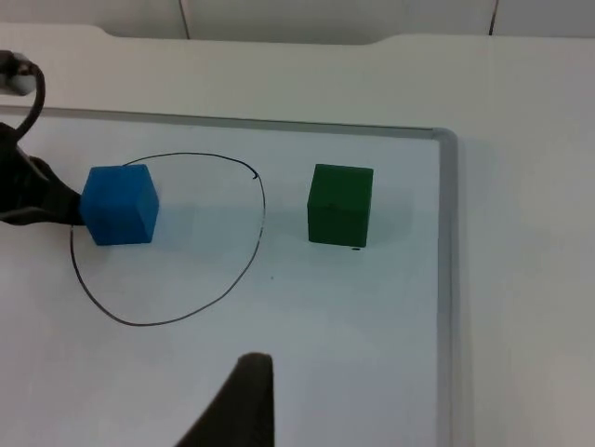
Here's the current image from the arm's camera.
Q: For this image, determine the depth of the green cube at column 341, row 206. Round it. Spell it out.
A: Forty-five centimetres
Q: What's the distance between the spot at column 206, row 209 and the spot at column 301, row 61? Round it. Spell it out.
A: Twenty-seven centimetres
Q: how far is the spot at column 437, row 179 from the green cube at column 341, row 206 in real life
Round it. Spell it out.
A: Thirteen centimetres
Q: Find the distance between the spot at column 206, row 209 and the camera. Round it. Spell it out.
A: Fifty-three centimetres
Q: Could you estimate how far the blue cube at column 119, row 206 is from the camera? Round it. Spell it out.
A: Forty-seven centimetres
